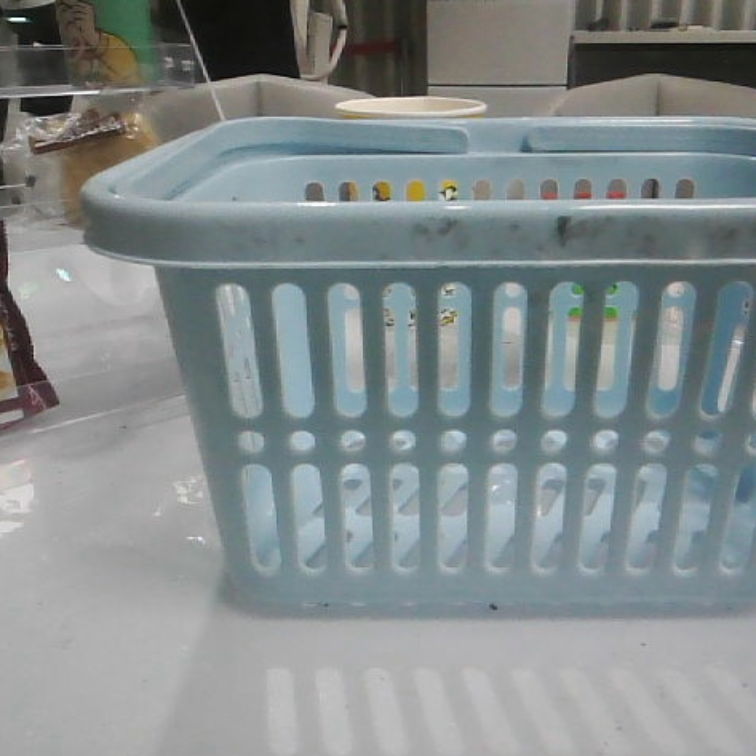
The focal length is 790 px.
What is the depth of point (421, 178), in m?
0.445
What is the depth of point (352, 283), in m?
0.266
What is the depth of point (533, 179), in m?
0.444
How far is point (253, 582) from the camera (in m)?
0.330
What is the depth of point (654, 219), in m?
0.238
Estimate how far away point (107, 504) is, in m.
0.423
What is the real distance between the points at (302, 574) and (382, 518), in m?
0.044
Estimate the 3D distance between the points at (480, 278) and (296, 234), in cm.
6.4
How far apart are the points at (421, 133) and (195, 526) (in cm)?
24.5
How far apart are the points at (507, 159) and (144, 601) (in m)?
0.296
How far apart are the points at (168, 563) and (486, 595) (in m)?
0.158
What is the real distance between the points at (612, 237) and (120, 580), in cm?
27.3
